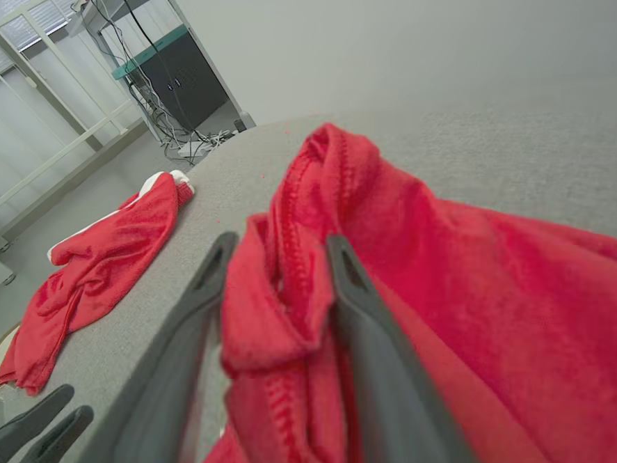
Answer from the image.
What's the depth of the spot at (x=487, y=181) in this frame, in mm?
It's 222 millimeters away.

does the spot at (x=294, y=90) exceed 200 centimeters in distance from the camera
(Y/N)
N

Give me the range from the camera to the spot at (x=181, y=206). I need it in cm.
The depth is 41.0 centimeters.

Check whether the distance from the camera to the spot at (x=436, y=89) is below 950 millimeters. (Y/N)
Y

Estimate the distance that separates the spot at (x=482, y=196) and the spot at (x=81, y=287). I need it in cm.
Looks like 35.4 centimeters.

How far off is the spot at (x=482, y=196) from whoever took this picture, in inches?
Somewhere near 8.4 inches.

